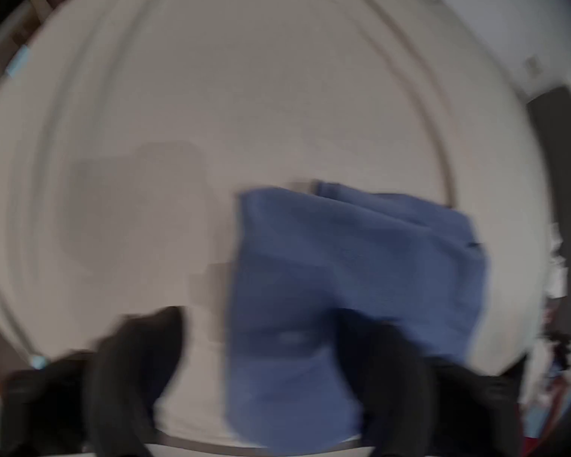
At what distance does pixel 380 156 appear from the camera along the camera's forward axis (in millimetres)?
175

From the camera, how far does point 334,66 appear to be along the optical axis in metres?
0.17

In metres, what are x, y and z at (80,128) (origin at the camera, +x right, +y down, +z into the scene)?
(-0.166, -0.080, 0.105)

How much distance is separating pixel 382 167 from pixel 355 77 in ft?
0.32

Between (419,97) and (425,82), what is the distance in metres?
0.06

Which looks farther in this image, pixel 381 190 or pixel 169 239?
pixel 381 190

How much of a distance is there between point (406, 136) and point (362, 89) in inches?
2.61

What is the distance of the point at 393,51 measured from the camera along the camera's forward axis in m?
0.20

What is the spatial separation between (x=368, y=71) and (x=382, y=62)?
48mm

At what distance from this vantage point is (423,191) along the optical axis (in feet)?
0.63

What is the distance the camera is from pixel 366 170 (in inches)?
6.63

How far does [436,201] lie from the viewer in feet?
0.65

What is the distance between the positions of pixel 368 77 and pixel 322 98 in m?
0.08

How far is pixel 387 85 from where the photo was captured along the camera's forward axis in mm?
189

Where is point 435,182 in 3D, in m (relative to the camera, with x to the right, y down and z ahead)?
(0.170, -0.047, 0.200)

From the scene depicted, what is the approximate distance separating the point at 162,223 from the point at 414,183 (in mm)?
223

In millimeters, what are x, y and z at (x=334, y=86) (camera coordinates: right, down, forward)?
(49, -131, 168)

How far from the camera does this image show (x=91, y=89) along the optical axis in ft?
0.35

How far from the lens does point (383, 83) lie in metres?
0.19
